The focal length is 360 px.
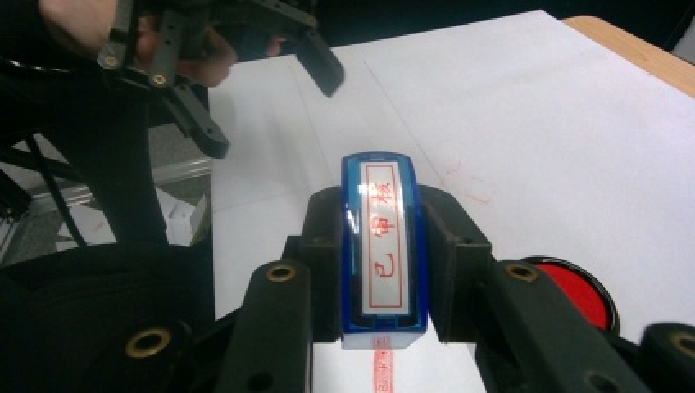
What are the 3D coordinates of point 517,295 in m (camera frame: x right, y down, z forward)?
(0.031, 0.018, 0.064)

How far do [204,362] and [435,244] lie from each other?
2.10 inches

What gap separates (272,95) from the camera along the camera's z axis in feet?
1.374

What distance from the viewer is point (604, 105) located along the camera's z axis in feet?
1.223

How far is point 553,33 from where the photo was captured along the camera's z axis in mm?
479

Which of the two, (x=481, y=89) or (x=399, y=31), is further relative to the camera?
(x=399, y=31)

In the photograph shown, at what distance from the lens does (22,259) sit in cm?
112.0

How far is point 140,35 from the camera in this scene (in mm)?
194

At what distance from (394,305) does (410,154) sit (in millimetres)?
270

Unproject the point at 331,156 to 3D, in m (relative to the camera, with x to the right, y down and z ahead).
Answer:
(-0.014, -0.038, 0.344)

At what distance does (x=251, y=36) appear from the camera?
239 mm

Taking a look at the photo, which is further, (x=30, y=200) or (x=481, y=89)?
(x=30, y=200)

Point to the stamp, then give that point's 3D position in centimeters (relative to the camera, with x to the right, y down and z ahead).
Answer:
[382, 246], at (0.9, 1.2, 8.5)

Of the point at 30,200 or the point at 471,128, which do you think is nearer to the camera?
the point at 471,128

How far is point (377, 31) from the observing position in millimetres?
609

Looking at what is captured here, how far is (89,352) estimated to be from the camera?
0.220m

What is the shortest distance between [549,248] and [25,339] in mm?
359
